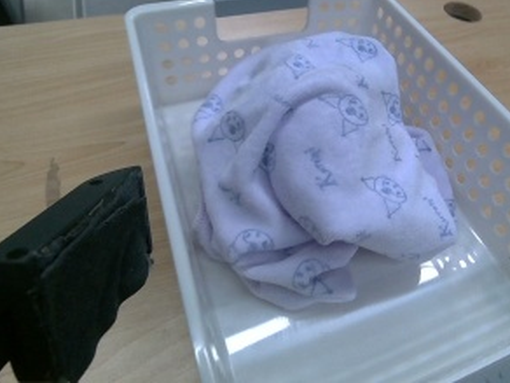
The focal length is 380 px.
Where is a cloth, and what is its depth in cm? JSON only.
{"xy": [325, 186], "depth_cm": 19.7}
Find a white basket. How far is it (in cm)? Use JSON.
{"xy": [458, 324], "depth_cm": 23.1}
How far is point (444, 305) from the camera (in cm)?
23.8
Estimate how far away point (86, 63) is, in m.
0.354
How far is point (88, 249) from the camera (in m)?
0.064
